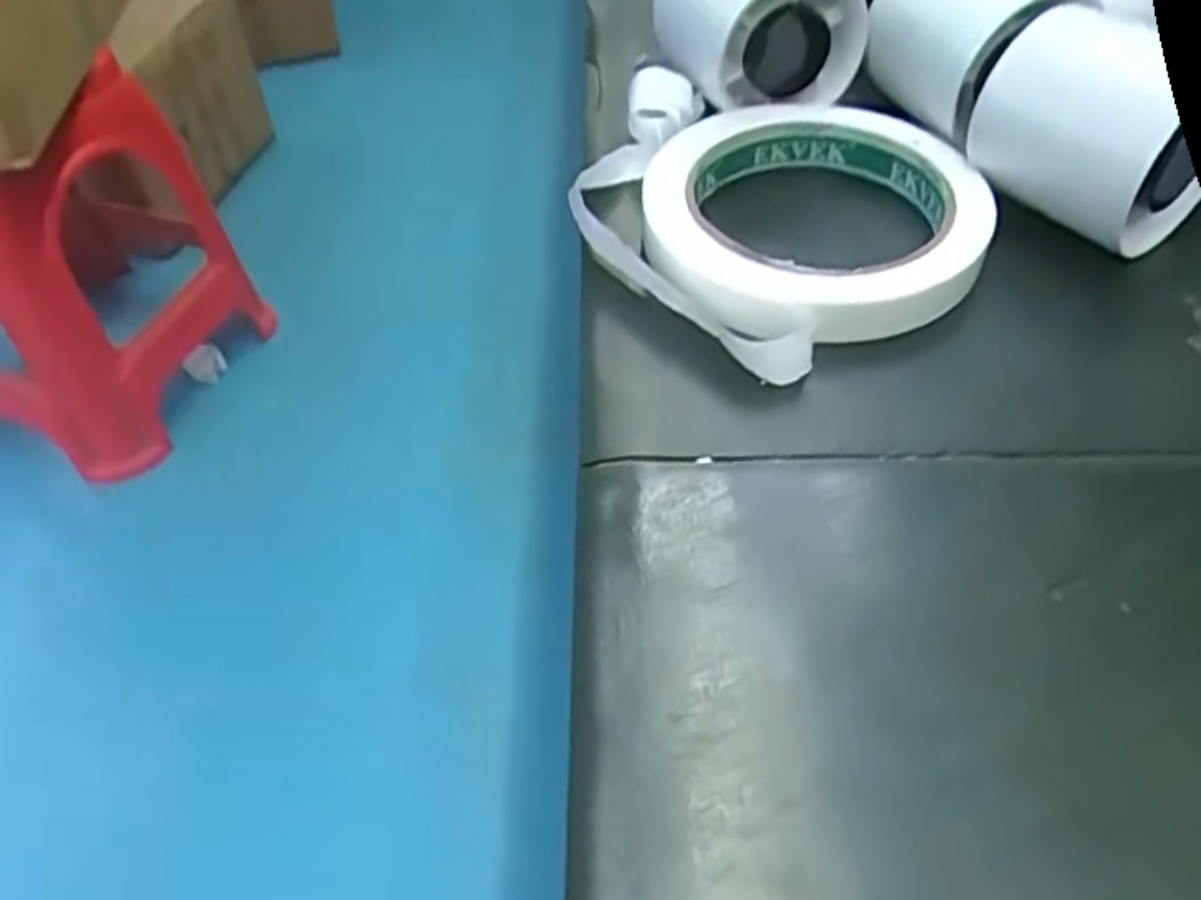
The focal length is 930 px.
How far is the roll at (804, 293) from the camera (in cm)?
29.5
